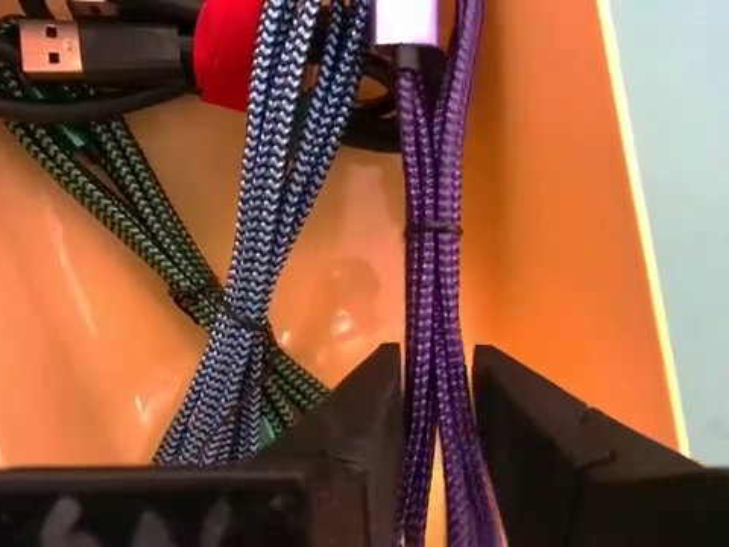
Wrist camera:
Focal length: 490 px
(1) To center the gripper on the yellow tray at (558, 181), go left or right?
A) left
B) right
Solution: B)
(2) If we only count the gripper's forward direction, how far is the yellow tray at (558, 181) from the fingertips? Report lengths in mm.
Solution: 28 mm.
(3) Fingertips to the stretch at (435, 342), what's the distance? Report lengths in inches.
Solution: 0.5 in.
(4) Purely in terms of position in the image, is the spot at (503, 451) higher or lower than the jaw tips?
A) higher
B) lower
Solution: B)
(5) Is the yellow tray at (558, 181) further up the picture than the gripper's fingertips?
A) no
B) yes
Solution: B)
